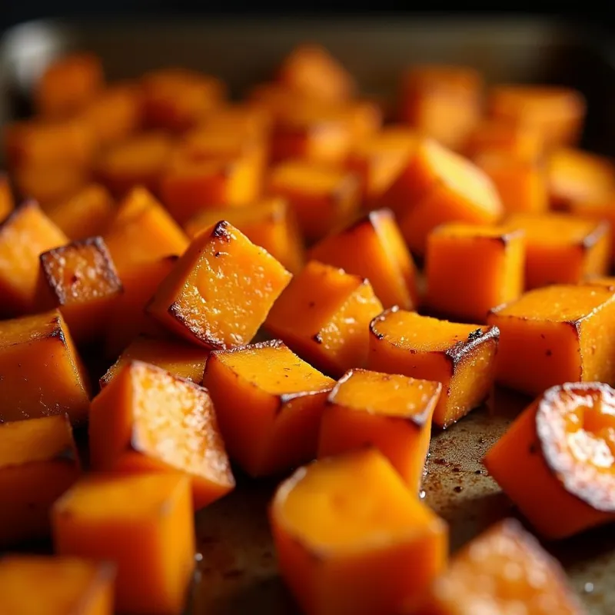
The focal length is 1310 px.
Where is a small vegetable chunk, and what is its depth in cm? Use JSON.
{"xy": [160, 429], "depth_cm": 22.0}
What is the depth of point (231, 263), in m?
0.253
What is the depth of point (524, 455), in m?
0.223
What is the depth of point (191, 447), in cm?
22.2
